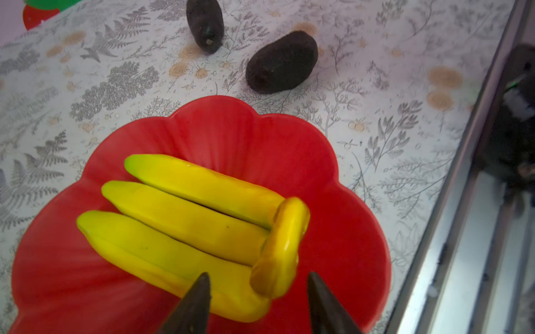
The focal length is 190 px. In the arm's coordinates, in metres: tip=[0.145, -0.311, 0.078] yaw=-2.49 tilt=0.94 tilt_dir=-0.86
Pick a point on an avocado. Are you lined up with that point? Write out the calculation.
Avocado: pixel (279, 66)
Where the gripper would land, going straight down: (269, 274)
Error right in the picture ≈ 0.017 m
Error up in the picture ≈ 0.198 m
Picture right, in the arm's axes = (cos(yaw), sin(yaw)) = (cos(-2.49), sin(-2.49)) = (-0.795, -0.606)
Picture up, in the arm's axes = (-sin(yaw), cos(yaw)) = (0.606, -0.795)
Move = error right × picture right + error up × picture up = 0.017 × (-0.795, -0.606) + 0.198 × (0.606, -0.795) = (0.106, -0.168) m
New position = tip + move = (0.145, -0.311) + (0.106, -0.168) = (0.251, -0.479) m
Distance to move = √(0.106² + (-0.168)²) = 0.199 m
Lined up (within 0.02 m)? 0.199 ≥ 0.02, so no
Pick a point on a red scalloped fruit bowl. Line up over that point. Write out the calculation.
Red scalloped fruit bowl: pixel (73, 294)
Where the gripper would land, going straight down: (269, 274)
Error right in the picture ≈ -0.142 m
Error up in the picture ≈ -0.011 m
Picture right, in the arm's axes = (cos(yaw), sin(yaw)) = (cos(-2.49), sin(-2.49)) = (-0.795, -0.606)
Picture up, in the arm's axes = (-sin(yaw), cos(yaw)) = (0.606, -0.795)
Move = error right × picture right + error up × picture up = -0.142 × (-0.795, -0.606) + (-0.011) × (0.606, -0.795) = (0.106, 0.095) m
New position = tip + move = (0.145, -0.311) + (0.106, 0.095) = (0.251, -0.216) m
Distance to move = √(0.106² + 0.095²) = 0.142 m
Already lined up (within 0.02 m)? 0.142 ≥ 0.02, so no
